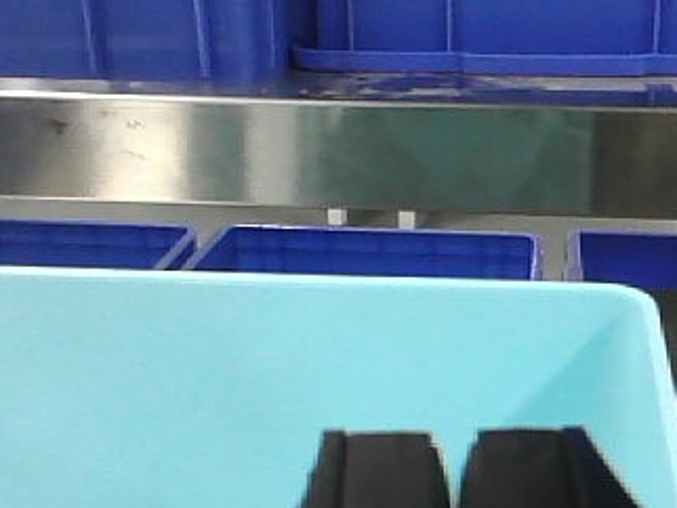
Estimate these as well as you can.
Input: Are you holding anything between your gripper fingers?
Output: No, there is nothing visible between my gripper fingers.
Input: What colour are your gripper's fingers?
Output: Black or dark grey
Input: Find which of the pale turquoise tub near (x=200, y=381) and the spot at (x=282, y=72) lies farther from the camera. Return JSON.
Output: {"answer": "spot at (x=282, y=72)"}
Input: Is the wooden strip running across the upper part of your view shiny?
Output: The strip is shiny, but it looks like metal rather than wood.
